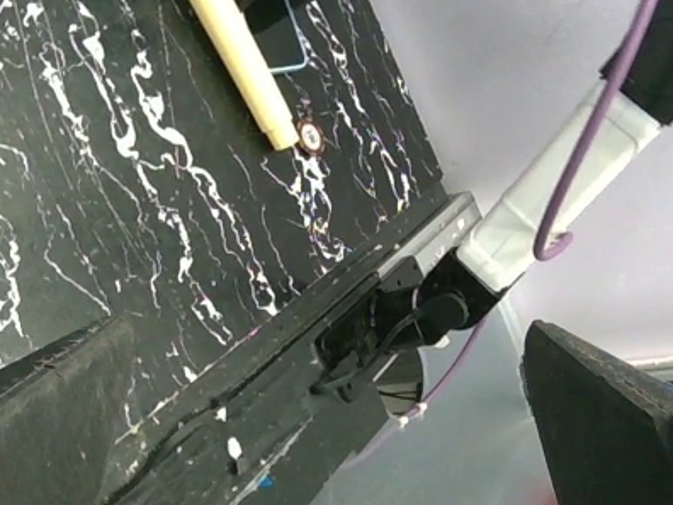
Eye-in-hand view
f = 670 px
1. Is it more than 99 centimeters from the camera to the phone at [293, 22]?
No
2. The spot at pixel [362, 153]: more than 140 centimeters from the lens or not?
No
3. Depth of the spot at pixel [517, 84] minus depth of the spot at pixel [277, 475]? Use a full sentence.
The spot at pixel [517, 84] is more remote from the camera than the spot at pixel [277, 475] by 24.8 centimeters.
